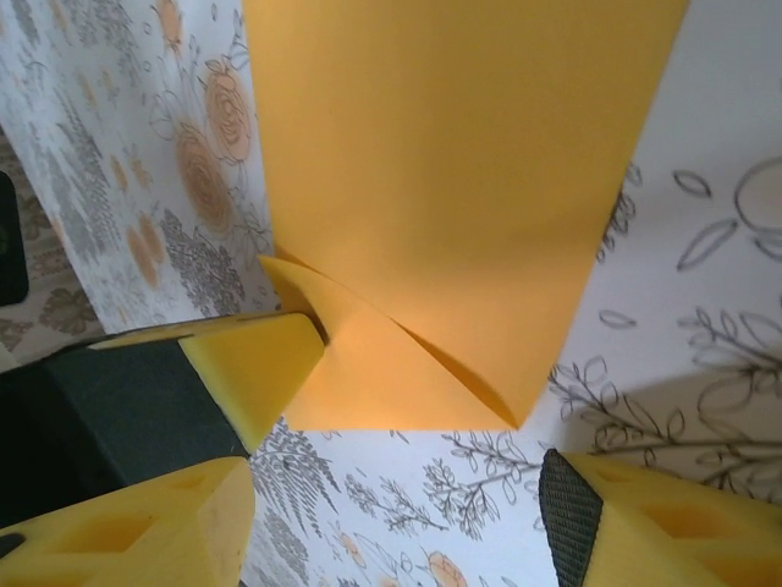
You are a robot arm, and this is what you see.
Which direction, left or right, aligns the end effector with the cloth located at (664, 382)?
Right
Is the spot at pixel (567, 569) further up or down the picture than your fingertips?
Down
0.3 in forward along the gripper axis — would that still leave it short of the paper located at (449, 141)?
Yep
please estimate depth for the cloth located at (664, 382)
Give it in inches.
Approximately 3 in
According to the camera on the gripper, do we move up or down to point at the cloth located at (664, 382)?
Up
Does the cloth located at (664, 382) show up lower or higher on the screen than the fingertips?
Higher
